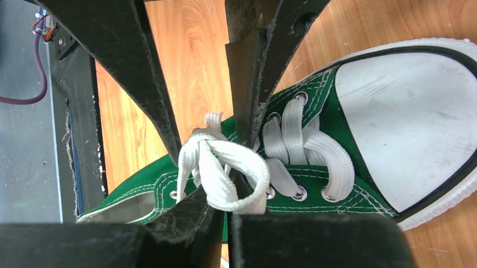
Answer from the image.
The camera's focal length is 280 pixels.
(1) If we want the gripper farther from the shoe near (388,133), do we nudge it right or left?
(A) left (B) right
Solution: (A) left
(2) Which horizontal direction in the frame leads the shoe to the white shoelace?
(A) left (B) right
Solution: (A) left
